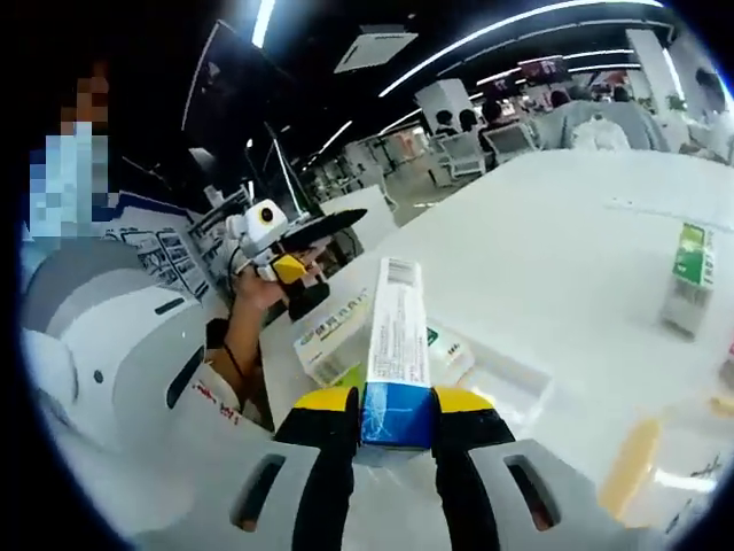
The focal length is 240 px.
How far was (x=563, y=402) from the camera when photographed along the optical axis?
0.131m

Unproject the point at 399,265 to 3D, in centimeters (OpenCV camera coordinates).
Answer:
(0.6, -1.0, 17.3)

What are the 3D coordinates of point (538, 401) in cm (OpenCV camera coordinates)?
(11.2, 9.2, 14.4)

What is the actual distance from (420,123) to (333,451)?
5239mm

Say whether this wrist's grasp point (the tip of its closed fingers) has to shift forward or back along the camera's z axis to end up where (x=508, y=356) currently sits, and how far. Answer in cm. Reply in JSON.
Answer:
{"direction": "forward", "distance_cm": 6.7}

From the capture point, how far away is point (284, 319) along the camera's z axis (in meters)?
0.478

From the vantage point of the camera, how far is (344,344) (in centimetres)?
21.5

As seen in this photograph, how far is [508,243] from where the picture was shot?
345mm

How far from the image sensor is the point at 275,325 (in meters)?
0.481

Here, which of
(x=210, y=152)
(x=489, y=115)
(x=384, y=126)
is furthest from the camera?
(x=384, y=126)

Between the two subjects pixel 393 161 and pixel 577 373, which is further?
pixel 393 161

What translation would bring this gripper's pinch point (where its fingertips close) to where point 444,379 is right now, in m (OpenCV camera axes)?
(0.031, 0.024, 0.053)

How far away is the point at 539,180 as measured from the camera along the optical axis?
51.4cm

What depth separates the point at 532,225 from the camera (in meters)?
0.354

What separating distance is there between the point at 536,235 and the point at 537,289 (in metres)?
0.132

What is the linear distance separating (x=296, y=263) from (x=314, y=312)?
0.217 metres

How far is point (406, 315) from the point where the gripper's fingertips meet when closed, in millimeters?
37

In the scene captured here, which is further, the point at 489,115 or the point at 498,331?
the point at 489,115

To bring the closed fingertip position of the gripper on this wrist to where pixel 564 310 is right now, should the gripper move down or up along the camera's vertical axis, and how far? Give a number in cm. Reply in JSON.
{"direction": "up", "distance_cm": 2.5}

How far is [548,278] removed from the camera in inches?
9.62

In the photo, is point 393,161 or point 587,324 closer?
point 587,324

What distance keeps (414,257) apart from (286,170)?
0.445m

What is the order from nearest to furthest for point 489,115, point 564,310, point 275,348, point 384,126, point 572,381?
point 572,381 < point 564,310 < point 275,348 < point 489,115 < point 384,126

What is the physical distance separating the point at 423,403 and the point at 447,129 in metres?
3.280

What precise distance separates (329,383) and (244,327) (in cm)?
23.1

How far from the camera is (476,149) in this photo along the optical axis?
2.303 m

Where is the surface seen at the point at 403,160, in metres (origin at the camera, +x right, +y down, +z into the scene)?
(0.244, -2.447, 4.550)
